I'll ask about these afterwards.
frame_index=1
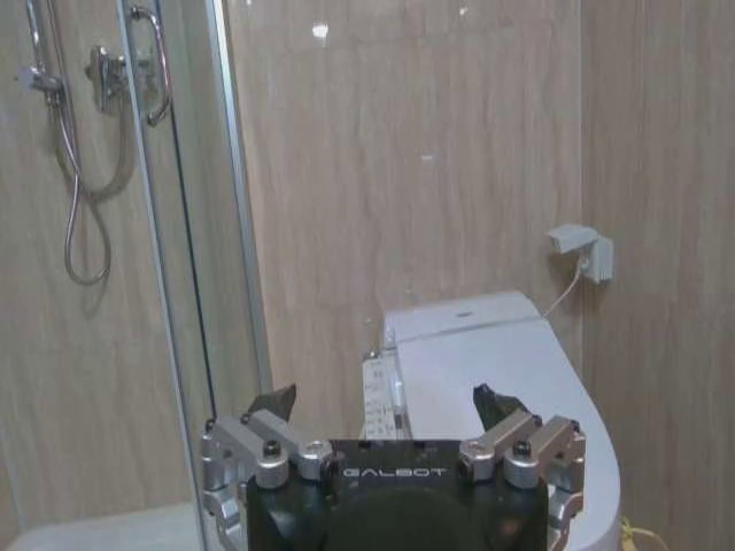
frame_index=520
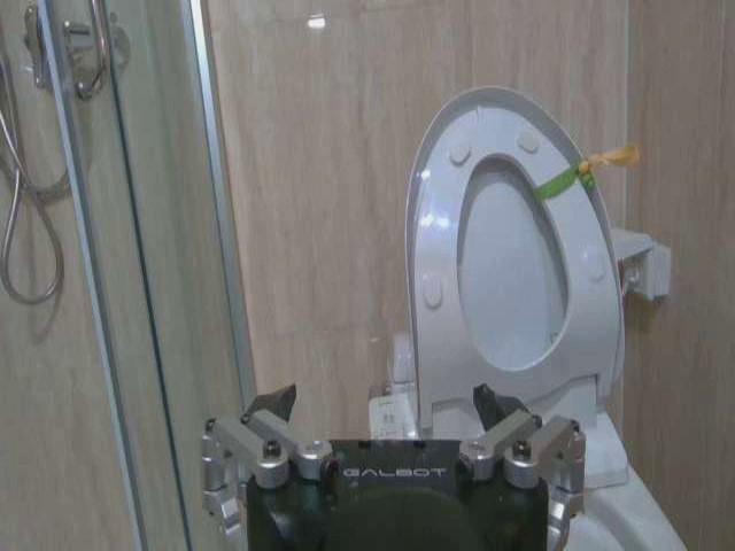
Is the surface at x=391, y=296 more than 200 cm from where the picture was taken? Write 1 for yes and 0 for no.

0

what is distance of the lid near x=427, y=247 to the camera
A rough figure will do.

The lid near x=427, y=247 is at a depth of 67 cm.

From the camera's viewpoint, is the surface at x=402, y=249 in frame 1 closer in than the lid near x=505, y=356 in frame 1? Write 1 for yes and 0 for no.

0

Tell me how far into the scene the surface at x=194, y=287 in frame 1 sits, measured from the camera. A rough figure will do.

The surface at x=194, y=287 in frame 1 has a depth from the camera of 85 cm.

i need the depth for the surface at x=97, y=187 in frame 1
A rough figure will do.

Along the camera's viewing axis, the surface at x=97, y=187 in frame 1 is 112 cm out.

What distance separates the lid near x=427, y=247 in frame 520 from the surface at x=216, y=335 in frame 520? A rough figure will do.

The real-world distance between the lid near x=427, y=247 in frame 520 and the surface at x=216, y=335 in frame 520 is approximately 57 cm.

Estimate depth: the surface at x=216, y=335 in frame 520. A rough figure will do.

The distance from the camera to the surface at x=216, y=335 in frame 520 is 93 cm.

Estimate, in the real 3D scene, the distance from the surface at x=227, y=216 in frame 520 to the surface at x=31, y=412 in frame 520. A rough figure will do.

Measured in 3D, the distance from the surface at x=227, y=216 in frame 520 to the surface at x=31, y=412 in frame 520 is 66 cm.

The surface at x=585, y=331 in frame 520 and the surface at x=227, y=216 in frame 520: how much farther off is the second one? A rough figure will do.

The depth gap between the surface at x=585, y=331 in frame 520 and the farther surface at x=227, y=216 in frame 520 is 28 cm.

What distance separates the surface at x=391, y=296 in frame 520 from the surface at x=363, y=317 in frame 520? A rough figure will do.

The actual distance between the surface at x=391, y=296 in frame 520 and the surface at x=363, y=317 in frame 520 is close to 9 cm.

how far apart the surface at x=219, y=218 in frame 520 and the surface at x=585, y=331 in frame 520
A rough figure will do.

As the crow flies, the surface at x=219, y=218 in frame 520 to the surface at x=585, y=331 in frame 520 is 83 cm.

